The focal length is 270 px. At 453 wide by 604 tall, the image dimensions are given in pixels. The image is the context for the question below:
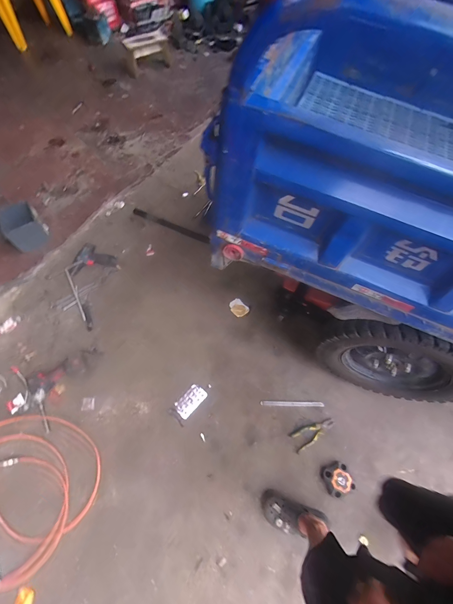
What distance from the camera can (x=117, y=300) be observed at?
4.411ft

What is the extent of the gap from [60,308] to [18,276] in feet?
0.820

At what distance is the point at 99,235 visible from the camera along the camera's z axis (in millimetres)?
1477

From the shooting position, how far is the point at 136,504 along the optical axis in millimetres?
1026

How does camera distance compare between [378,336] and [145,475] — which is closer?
[378,336]

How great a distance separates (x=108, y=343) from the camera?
4.102 ft

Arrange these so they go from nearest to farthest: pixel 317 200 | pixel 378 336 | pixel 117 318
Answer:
pixel 317 200 → pixel 378 336 → pixel 117 318

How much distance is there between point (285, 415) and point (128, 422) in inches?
26.15

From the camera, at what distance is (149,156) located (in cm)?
175.1

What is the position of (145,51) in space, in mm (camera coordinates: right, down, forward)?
(-597, -1854, 2009)

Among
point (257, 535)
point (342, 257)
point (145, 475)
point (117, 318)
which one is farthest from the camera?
point (117, 318)

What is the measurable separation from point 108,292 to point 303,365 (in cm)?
101.1

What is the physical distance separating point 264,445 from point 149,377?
22.19 inches

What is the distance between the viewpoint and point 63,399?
3.779 ft

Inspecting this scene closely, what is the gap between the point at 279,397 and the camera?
1164 millimetres

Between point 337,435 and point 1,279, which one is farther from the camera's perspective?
point 1,279

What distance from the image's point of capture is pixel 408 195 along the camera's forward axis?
502mm

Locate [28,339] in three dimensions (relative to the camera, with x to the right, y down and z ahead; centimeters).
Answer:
(-91.4, 17.6, 125.7)

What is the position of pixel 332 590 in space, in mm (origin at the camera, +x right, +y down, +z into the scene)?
(237, 643, 606)

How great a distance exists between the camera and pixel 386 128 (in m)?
0.949

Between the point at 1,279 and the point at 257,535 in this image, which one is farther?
the point at 1,279

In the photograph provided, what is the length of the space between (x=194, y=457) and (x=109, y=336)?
2.117 feet

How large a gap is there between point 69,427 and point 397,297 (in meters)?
1.271
